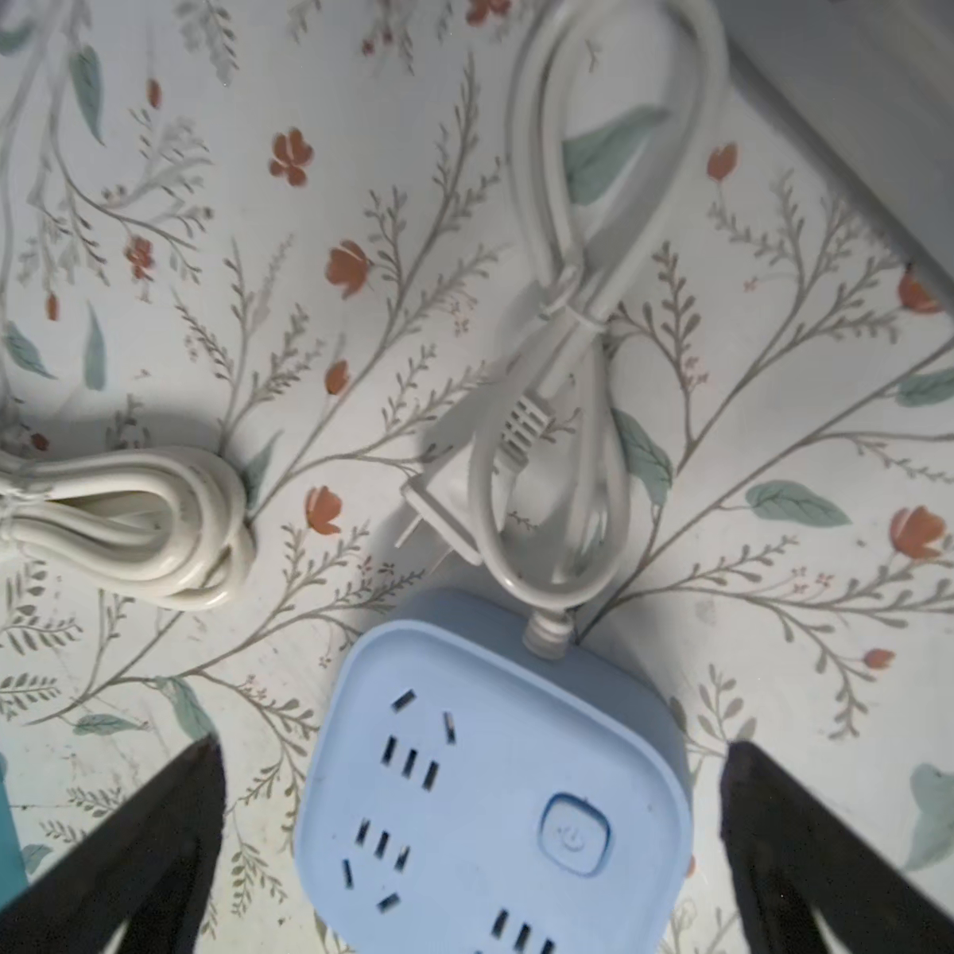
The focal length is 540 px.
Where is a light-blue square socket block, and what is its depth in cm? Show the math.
Pixel: (494, 829)
Edges: (309, 772), (686, 772)
Span in pixels = 686 − 309 = 377 px
Physical span ≈ 10.3 cm
Depth = focal length × physical span / span in pixels = 540 × 10.3 / 377 = 14.8 cm
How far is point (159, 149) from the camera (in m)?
0.191
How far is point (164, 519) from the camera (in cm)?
17.5
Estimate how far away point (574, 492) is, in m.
0.153
